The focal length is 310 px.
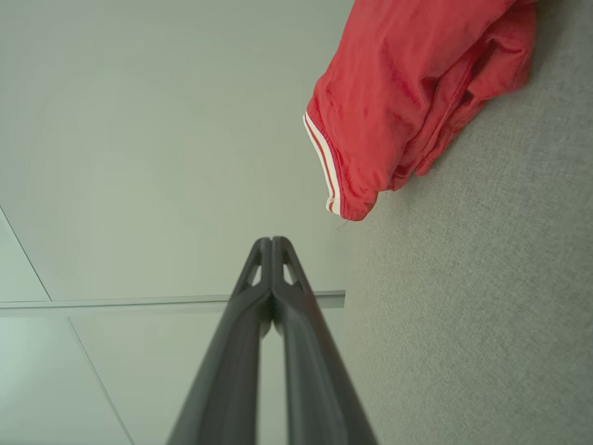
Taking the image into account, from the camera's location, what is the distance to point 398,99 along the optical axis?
0.569 ft

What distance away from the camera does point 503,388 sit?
17.0 centimetres

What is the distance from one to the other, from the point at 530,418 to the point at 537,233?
9.3 cm

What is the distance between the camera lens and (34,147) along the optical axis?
0.441m

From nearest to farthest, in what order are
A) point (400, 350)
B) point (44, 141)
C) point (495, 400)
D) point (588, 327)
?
point (588, 327)
point (495, 400)
point (400, 350)
point (44, 141)

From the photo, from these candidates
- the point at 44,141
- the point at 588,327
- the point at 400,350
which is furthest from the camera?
the point at 44,141

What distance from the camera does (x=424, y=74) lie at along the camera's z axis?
0.155 meters

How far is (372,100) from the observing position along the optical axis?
185 mm

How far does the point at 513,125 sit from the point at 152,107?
0.449 m

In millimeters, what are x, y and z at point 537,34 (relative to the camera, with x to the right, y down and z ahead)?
(97, -76, 130)

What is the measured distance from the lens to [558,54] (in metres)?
0.124

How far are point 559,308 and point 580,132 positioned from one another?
0.234 feet

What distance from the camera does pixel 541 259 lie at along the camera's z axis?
0.468 feet

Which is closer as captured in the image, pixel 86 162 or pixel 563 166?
pixel 563 166

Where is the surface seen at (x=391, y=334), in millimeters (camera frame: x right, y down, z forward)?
(83, 99, 280)

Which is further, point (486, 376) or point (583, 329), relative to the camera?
point (486, 376)

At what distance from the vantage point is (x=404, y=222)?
24.2 cm

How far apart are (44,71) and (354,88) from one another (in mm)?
484

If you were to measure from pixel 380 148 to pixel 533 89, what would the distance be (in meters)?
0.082

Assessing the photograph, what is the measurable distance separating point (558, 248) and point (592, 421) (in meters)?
0.072

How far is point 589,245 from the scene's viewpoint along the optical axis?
0.124 metres

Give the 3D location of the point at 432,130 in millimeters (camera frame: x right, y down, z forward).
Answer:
(80, -54, 189)
